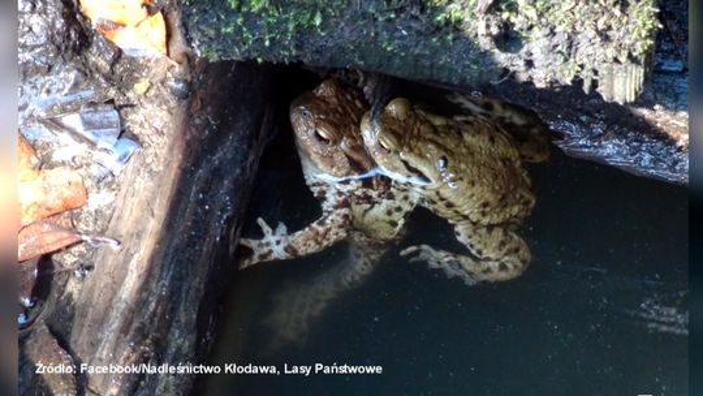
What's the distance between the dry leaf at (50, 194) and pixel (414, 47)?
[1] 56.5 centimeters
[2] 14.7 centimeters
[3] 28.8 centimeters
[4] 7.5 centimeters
2
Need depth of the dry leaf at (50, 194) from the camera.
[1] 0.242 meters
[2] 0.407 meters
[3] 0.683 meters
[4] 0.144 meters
2
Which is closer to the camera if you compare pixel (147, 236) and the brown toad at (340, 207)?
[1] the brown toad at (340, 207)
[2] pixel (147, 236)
2
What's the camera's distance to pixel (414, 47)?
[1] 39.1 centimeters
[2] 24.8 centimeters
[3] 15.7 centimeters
1
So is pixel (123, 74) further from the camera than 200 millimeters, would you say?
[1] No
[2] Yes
2
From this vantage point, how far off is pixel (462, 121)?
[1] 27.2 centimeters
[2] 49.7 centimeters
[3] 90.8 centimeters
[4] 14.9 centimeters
2
